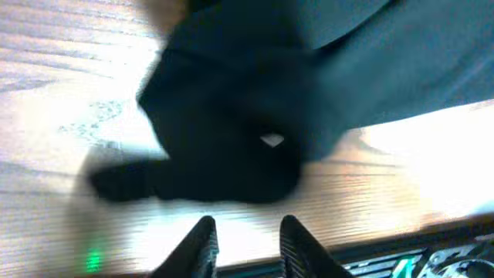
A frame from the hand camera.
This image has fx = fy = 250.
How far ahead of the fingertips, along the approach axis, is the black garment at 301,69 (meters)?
About 0.113 meters.
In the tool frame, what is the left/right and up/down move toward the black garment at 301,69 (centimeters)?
Right 3.9 centimeters, up 3.8 centimeters.
